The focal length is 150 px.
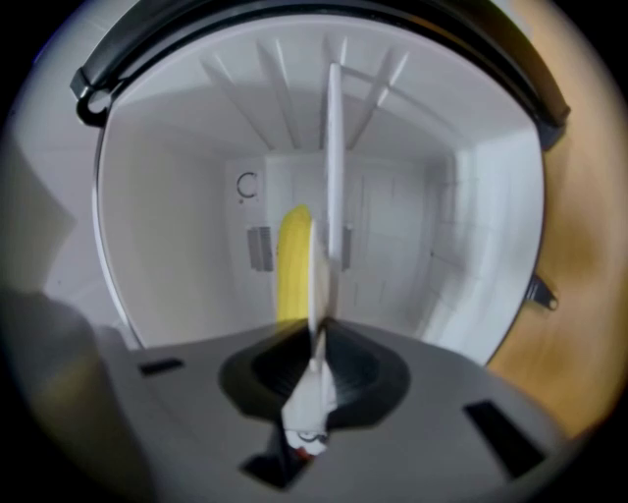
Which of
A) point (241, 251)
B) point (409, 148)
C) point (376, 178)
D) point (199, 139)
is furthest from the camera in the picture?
point (241, 251)

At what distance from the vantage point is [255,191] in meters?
0.235

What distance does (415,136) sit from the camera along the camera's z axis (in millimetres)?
133

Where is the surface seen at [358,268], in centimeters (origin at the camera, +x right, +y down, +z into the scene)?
(8.0, 3.8, 27.2)

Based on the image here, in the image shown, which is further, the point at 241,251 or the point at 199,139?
the point at 241,251

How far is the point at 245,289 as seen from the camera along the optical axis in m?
0.281

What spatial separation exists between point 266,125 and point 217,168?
130mm

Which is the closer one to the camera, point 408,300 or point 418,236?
point 418,236

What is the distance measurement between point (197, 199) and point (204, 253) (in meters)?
0.079

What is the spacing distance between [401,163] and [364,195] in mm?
94

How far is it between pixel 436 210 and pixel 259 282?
35.5 cm

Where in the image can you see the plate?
(317,275)

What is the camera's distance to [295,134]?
0.157 meters

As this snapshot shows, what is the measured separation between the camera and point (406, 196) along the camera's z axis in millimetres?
236

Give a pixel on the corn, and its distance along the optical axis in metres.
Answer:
[291, 260], 0.125 metres

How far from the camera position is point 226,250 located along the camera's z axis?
9.66 inches

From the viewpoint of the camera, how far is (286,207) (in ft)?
0.798

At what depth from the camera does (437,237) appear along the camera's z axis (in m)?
0.216

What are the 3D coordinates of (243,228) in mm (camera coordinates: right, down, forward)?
(-132, -37, 252)
